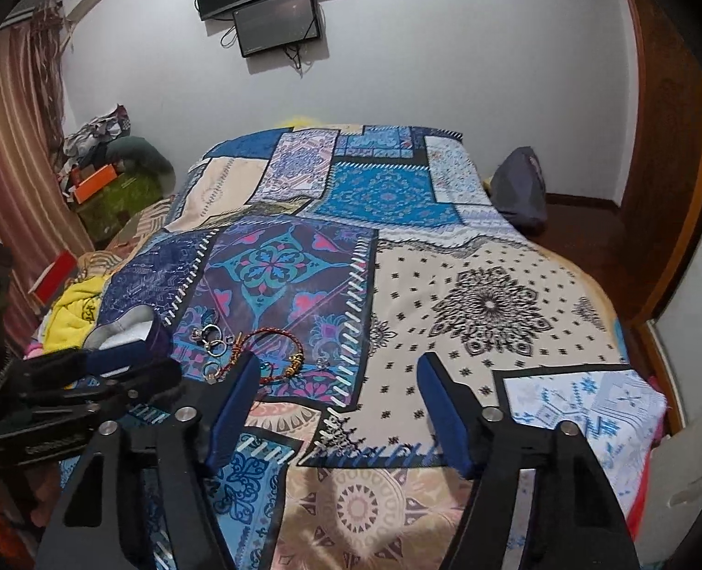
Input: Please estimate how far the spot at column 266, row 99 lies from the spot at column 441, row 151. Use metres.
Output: About 1.061 m.
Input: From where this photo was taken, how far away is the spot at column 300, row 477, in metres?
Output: The camera is 0.147 m from the spot at column 300, row 477.
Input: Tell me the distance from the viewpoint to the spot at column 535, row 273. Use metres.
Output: The depth is 0.230 m.
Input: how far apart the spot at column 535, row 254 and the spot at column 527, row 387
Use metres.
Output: ~0.193 m
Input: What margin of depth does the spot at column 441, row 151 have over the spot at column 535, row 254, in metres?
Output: Just about 0.355 m.
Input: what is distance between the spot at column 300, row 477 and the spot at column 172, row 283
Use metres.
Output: Estimated: 0.274 m.
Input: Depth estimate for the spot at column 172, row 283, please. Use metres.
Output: It's 0.303 m away.
